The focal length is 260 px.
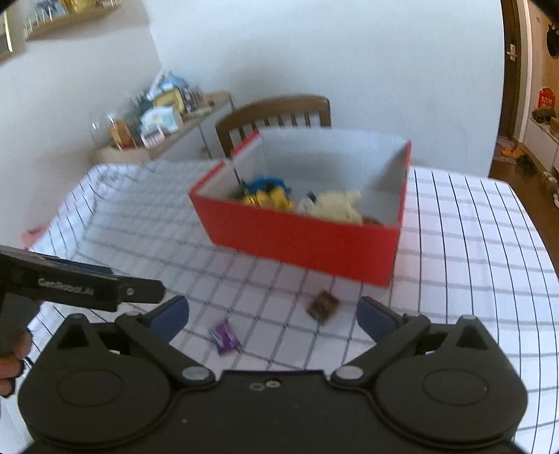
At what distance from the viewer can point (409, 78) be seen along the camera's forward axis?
0.804 meters

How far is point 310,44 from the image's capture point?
2.745ft

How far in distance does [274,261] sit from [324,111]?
77.7cm

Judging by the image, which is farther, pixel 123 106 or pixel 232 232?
pixel 123 106

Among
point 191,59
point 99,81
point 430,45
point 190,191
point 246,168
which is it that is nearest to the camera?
point 190,191

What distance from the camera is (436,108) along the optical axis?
846 millimetres

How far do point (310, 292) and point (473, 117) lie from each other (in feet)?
3.673

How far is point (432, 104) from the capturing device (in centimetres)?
84.6

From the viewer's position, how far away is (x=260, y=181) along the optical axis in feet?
1.383

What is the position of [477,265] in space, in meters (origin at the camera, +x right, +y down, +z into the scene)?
(0.286, 0.039, 0.284)

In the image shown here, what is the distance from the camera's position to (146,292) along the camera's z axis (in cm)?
17.8

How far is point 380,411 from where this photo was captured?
0.043m

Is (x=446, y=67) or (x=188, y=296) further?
(x=446, y=67)

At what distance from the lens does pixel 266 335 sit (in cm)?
29.1

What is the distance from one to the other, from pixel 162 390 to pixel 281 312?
0.270 m

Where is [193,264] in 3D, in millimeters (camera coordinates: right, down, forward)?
(-129, 42, 399)

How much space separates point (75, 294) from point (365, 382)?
15.6 cm

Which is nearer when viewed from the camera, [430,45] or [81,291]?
[81,291]

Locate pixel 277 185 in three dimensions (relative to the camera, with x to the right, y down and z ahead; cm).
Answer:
(0.4, -8.4, 41.5)

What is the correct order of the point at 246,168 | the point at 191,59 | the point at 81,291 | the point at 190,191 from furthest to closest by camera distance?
the point at 191,59 > the point at 246,168 > the point at 190,191 > the point at 81,291

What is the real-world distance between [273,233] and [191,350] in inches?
7.03

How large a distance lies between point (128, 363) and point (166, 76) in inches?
54.08

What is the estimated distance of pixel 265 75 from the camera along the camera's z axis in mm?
998
